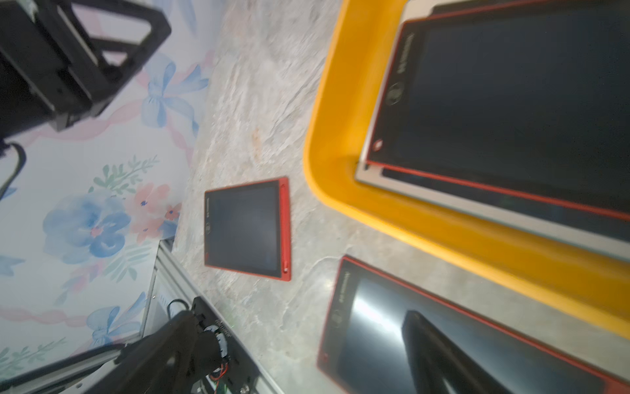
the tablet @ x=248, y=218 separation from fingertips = 29.5 cm
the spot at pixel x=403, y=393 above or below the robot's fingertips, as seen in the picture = below
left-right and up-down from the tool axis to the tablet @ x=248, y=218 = 9.6 cm left, 11.1 cm down
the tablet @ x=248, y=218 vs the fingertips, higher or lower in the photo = higher
